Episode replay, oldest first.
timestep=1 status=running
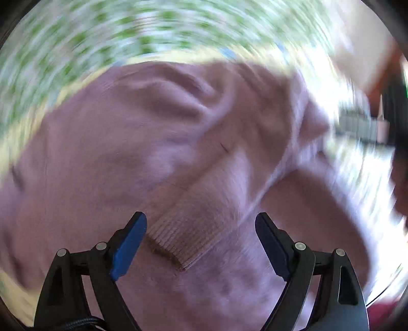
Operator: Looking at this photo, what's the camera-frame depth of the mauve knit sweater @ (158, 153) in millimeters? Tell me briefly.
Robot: Approximately 149 millimeters.
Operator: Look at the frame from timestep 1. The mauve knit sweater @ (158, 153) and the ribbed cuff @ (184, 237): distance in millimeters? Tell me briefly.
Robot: Straight line: 82 millimeters.
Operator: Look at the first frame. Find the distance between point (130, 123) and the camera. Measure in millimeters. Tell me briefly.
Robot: Its depth is about 153 millimeters.
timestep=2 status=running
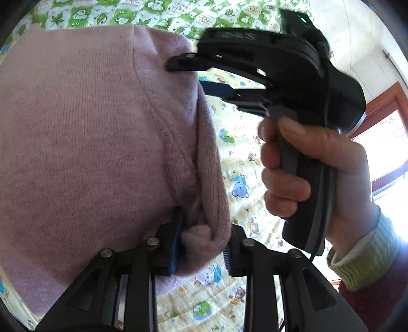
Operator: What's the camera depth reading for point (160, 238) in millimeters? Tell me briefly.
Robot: It's roughly 89 millimeters from the lens.
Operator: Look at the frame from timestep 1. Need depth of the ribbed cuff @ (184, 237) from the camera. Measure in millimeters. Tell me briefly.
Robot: About 127 millimeters from the camera.
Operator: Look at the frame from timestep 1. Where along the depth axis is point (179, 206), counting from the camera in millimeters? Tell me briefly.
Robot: Estimated at 133 millimeters.
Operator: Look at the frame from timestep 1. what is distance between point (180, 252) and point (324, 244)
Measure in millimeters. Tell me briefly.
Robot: Close to 174 millimeters.
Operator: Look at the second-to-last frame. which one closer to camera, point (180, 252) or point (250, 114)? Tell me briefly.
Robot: Point (180, 252) is nearer the lens.
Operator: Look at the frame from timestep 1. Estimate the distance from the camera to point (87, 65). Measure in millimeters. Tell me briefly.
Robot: Around 167 millimeters.
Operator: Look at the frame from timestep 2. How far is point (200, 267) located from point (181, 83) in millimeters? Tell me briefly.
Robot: Roughly 151 millimeters in a straight line.
